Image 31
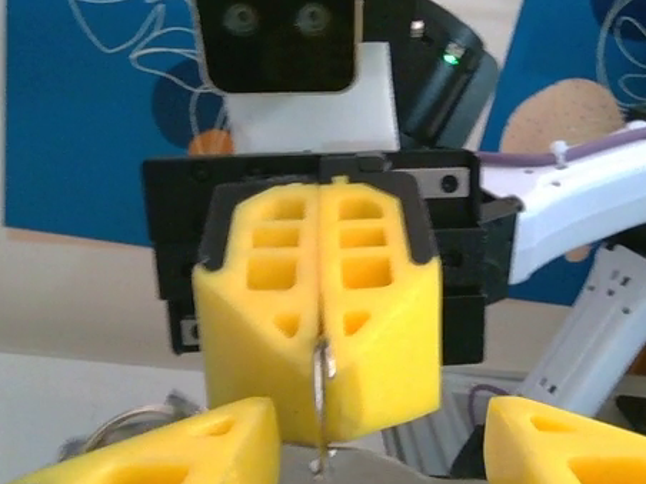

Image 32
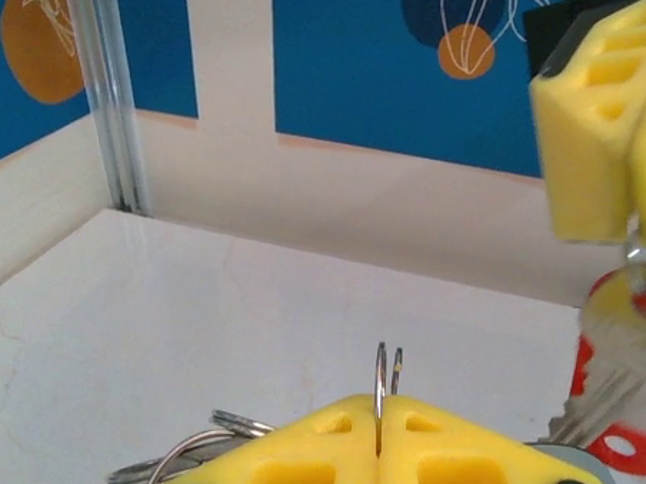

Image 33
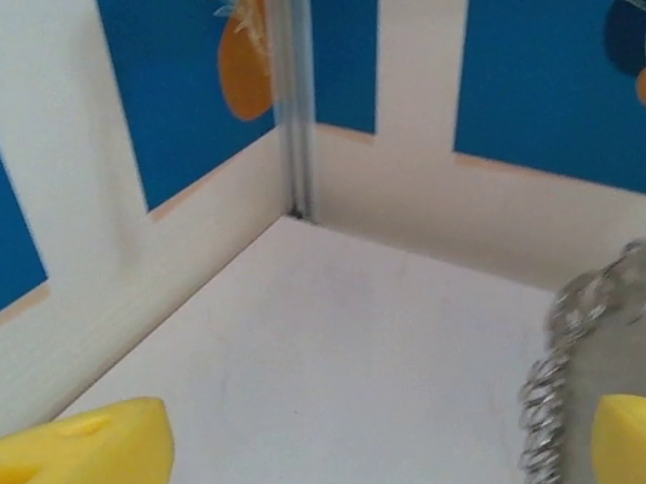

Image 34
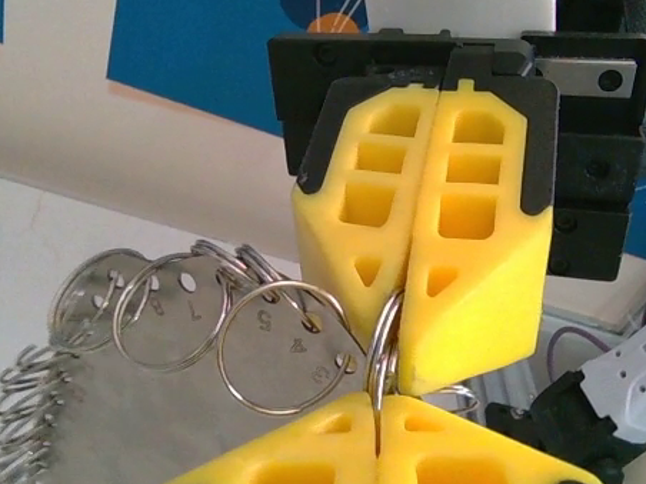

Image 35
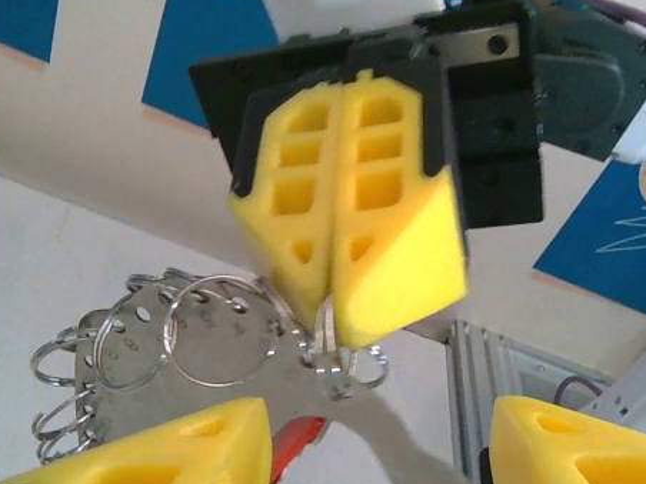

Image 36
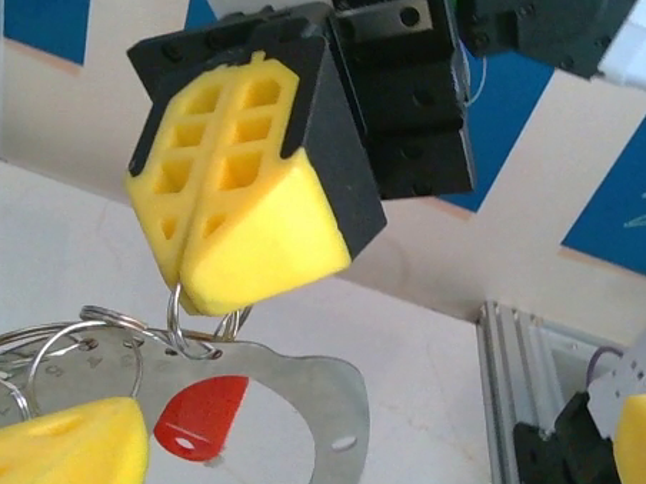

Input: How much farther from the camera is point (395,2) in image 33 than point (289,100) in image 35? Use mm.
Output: 517
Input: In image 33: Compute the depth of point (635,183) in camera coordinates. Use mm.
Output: 625
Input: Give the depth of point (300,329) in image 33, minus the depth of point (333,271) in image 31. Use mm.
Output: 539
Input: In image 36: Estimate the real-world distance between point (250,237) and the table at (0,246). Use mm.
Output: 586
